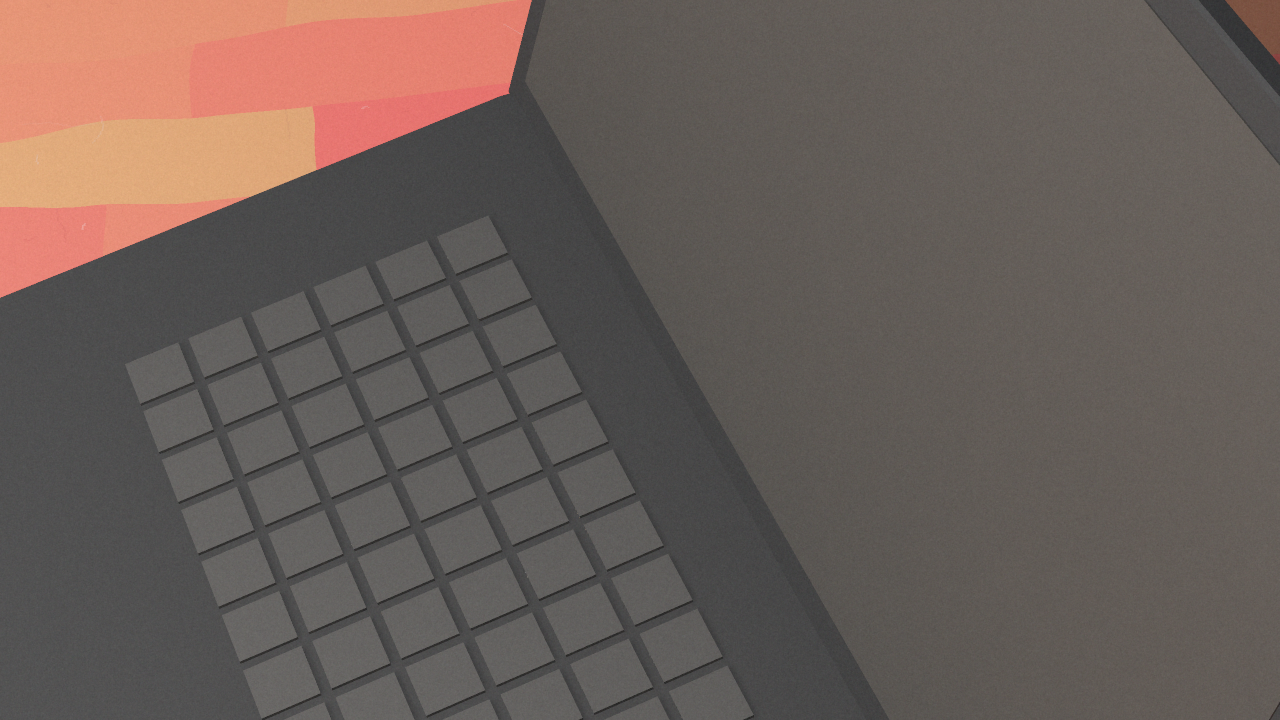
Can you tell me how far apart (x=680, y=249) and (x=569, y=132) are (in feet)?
0.238

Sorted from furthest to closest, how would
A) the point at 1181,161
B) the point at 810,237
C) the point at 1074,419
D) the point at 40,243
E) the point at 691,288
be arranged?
the point at 40,243, the point at 691,288, the point at 810,237, the point at 1074,419, the point at 1181,161

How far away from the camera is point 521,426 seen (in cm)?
73.6

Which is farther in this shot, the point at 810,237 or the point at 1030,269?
the point at 810,237

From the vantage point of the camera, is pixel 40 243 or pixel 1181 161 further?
pixel 40 243

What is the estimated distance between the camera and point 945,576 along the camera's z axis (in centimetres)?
62.3

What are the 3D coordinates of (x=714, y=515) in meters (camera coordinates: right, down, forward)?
(0.019, 0.040, 0.709)

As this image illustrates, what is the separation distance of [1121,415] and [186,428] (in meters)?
0.296

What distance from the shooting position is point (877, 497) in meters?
0.647

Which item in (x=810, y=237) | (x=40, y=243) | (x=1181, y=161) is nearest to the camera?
(x=1181, y=161)

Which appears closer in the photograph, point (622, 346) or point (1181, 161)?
point (1181, 161)

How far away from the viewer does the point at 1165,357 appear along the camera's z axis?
1.774 feet

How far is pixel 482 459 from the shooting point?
73.0 cm

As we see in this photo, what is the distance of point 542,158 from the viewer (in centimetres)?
79.7

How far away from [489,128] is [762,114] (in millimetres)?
150

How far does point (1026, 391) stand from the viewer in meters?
0.586

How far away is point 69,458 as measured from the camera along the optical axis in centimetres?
75.2

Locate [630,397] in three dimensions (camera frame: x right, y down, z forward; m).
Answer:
(-0.003, 0.010, 0.737)

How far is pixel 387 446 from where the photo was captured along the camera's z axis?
0.737 meters

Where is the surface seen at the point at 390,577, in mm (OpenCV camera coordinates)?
(-65, 56, 710)

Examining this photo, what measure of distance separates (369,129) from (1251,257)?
37.7cm

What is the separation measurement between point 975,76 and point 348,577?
8.86 inches
